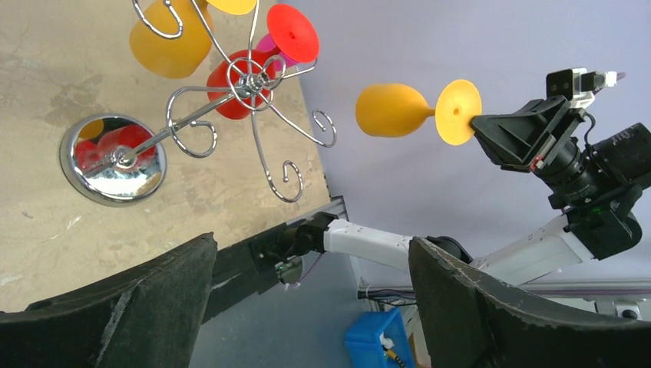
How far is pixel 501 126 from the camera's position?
400 mm

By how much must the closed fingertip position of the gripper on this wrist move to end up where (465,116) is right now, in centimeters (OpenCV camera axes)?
(16.9, -10.8, 24.4)

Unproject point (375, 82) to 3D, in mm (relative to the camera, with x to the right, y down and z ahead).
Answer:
(122, -283, 891)

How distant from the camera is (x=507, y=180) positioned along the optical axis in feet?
2.499

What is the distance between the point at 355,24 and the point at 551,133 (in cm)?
64.9

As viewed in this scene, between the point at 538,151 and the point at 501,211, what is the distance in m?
0.432

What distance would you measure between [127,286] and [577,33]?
2.771ft

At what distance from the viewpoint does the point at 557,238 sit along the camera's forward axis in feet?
1.534

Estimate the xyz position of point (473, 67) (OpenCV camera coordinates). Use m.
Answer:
(0.329, -0.277, 0.756)

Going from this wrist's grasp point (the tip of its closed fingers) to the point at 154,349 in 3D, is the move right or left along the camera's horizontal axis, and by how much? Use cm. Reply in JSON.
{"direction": "left", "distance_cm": 4.2}

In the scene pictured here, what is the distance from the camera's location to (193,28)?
37.5 cm

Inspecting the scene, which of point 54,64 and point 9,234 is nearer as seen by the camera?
point 9,234

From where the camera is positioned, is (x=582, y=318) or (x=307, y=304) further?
(x=307, y=304)

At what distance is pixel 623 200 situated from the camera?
0.404 m

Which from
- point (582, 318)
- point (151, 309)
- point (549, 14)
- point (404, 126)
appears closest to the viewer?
point (582, 318)

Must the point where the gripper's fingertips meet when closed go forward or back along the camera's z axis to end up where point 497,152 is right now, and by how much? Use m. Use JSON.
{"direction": "forward", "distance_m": 0.260}

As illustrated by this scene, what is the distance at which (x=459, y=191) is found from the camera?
32.47 inches

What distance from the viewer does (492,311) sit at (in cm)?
7.5

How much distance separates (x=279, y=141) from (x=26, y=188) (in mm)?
507

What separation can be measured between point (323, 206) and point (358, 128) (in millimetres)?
245

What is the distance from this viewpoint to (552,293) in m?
0.731

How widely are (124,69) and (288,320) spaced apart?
596mm

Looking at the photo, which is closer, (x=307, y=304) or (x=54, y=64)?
(x=54, y=64)

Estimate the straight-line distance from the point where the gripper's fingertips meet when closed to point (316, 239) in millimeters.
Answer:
539

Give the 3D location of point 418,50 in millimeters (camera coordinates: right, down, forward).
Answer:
(217, -340, 816)

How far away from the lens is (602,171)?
0.411 meters

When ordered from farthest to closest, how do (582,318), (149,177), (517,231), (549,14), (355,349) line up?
(355,349), (517,231), (549,14), (149,177), (582,318)
